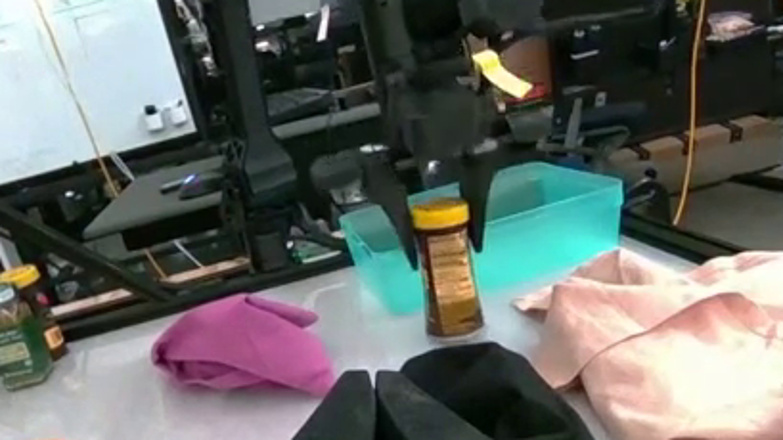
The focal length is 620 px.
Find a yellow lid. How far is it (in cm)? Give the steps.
Location: (441, 213)
Edge pixels: (412, 217), (467, 210)
Span in the image = √((467 − 412)² + (217 − 210)²) = 55 px
Physical span ≈ 4.2 cm
Distance = focal length × physical span / span in the image = 620 × 4.2 / 55 = 47.3 cm
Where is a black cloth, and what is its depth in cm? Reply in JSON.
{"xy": [483, 381], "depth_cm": 33.8}
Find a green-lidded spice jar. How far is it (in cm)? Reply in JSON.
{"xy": [10, 326], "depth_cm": 63.9}
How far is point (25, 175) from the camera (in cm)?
303.7
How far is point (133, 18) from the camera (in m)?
2.881
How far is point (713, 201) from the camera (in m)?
2.996
